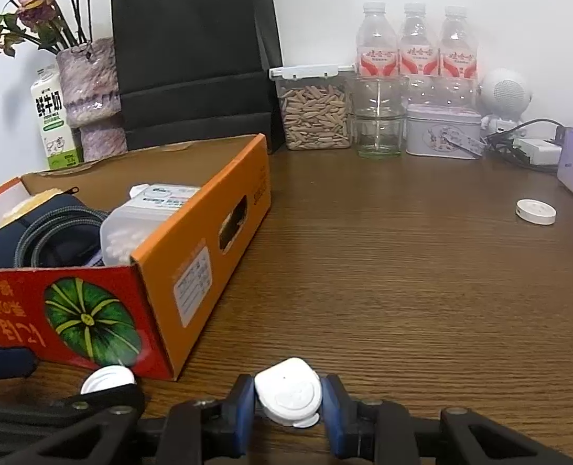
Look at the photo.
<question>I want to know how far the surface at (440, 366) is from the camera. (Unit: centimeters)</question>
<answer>Roughly 17.4 cm from the viewpoint.</answer>
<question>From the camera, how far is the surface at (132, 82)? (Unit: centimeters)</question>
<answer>Roughly 57.4 cm from the viewpoint.</answer>
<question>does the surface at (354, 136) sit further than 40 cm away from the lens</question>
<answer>Yep</answer>
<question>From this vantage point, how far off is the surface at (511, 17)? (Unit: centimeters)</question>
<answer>49.1 cm, roughly.</answer>
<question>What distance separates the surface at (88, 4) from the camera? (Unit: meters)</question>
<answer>Around 0.550 m.</answer>
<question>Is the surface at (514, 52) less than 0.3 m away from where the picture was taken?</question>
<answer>Nope</answer>
